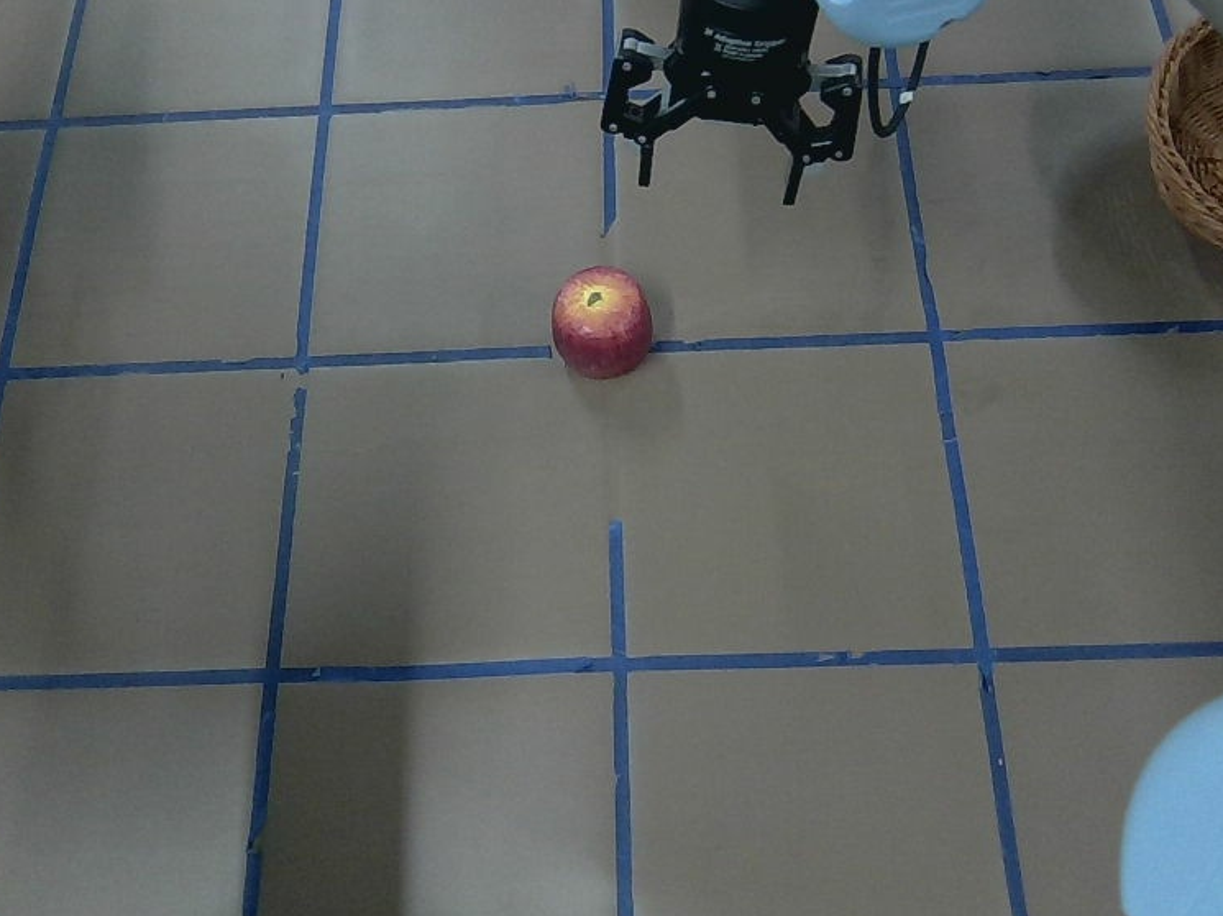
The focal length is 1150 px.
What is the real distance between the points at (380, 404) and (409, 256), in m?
0.134
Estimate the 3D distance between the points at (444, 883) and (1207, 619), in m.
0.538
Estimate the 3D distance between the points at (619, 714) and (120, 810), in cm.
33.9
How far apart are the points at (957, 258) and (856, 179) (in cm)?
10.5
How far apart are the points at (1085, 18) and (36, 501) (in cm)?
94.3
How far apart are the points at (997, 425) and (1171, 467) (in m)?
0.124
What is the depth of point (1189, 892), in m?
0.236
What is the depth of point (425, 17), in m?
1.032
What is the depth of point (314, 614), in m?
0.809
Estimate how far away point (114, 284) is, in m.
0.939
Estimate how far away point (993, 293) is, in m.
0.887
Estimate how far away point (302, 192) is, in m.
0.958
